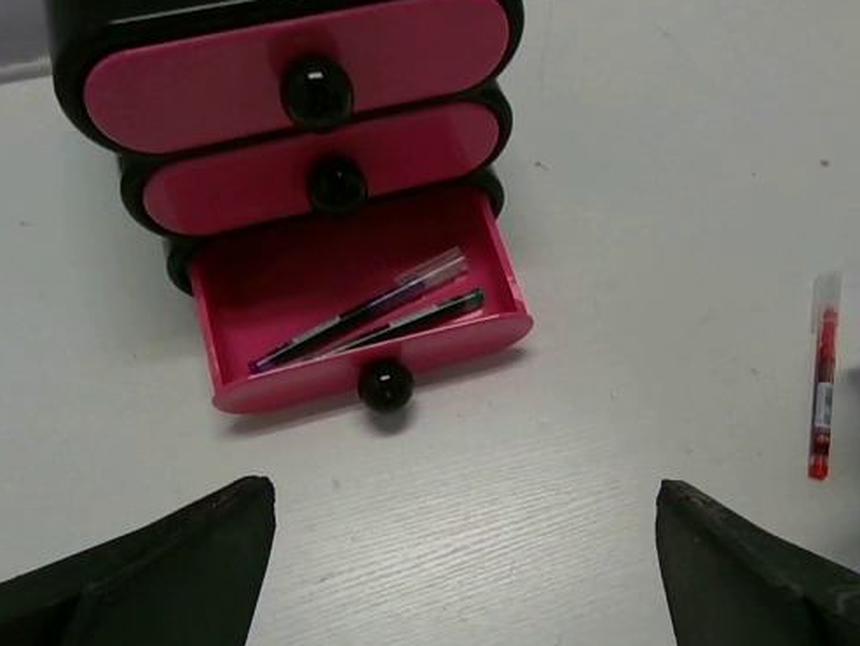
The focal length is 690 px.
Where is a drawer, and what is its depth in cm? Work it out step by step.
Position in the image: (159, 70)
Endpoints: (54, 72), (498, 72)
Apparent size = 498 − 54 = 444 px
Real size ≈ 18.2 cm
Depth = focal length × real size / apparent size = 690 × 18.2 / 444 = 28.3 cm
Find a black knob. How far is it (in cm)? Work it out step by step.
Position in the image: (318, 96)
Endpoints: (281, 94), (353, 94)
Apparent size = 353 − 281 = 72 px
Real size ≈ 2.9 cm
Depth = focal length × real size / apparent size = 690 × 2.9 / 72 = 27.8 cm
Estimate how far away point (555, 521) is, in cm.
37.3
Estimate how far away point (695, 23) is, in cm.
54.0
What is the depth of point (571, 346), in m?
0.42
